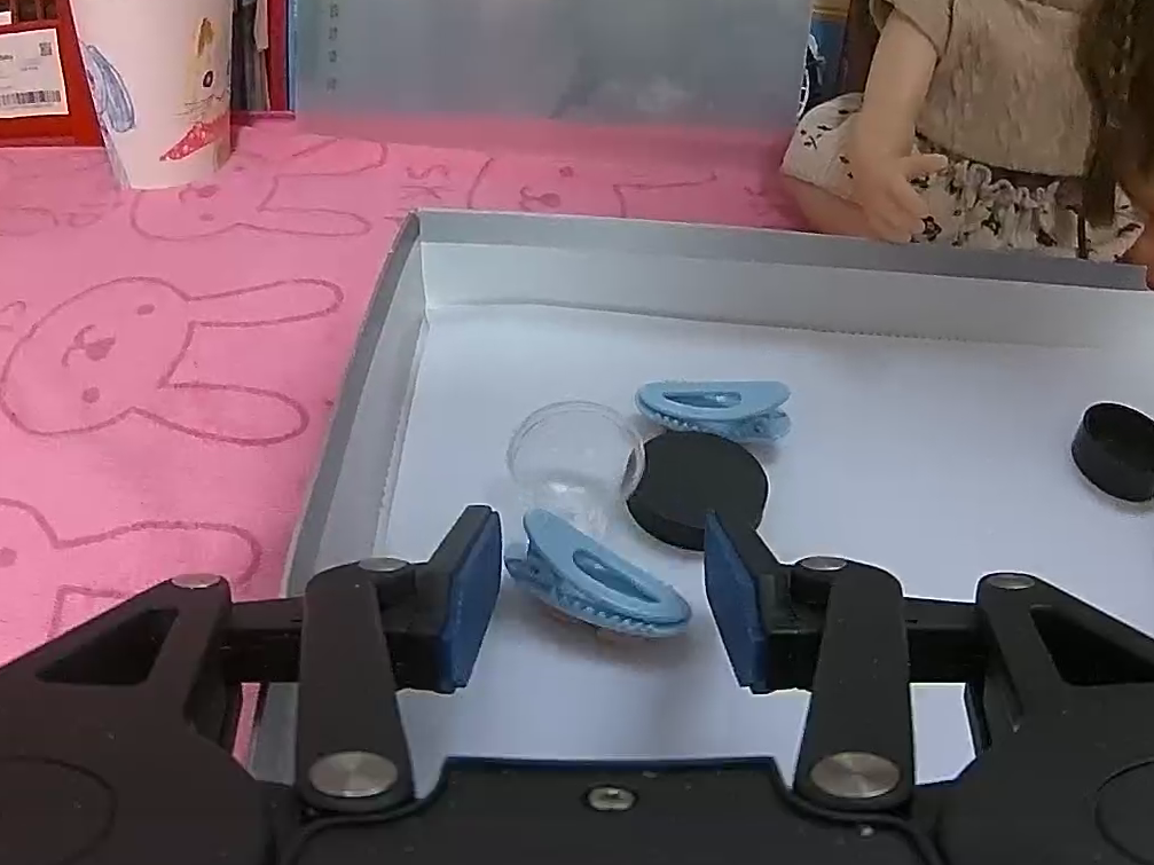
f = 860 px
direction to move the light blue hair clip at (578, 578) to reach the paper cup, left or right: left
Since the light blue hair clip won't move, the white tray at (941, 376) must go to the left in the image to meet it.
Toward the light blue hair clip, the paper cup must move in the image in this vertical direction: down.
Sliding the paper cup over to the white tray at (941, 376) would move it in the image in this vertical direction: down.
Along the camera's depth axis, the light blue hair clip relative to the white tray at (941, 376) is closer.
Judged by distance to the camera, the paper cup versus the light blue hair clip is farther.
